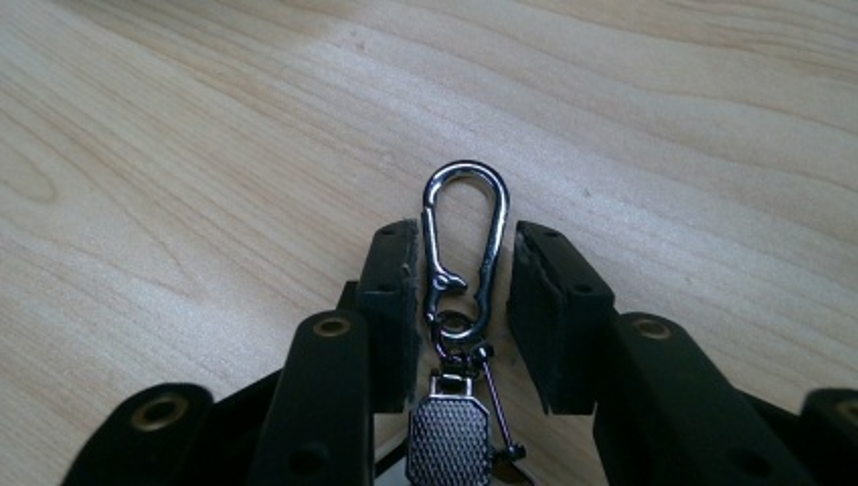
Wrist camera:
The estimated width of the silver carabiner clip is 16 mm.
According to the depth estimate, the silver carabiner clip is 93 mm from the camera.
